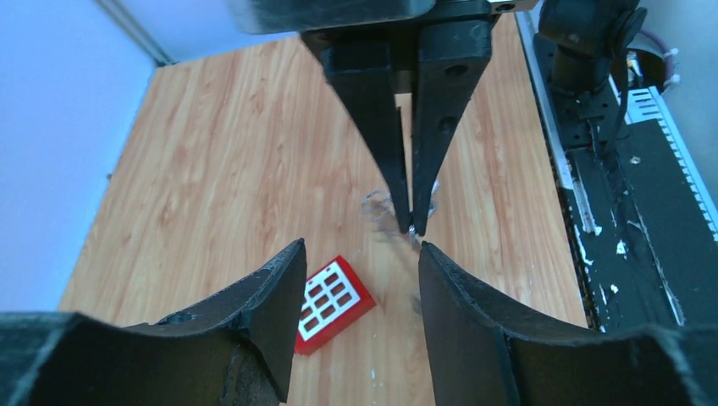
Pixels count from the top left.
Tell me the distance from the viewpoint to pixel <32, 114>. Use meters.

0.56 m

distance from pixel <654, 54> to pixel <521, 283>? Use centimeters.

35 cm

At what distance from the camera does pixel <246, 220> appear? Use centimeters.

52 cm

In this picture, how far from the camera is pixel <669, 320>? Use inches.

13 in

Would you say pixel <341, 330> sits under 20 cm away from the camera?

no

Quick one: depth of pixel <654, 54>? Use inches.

18 in

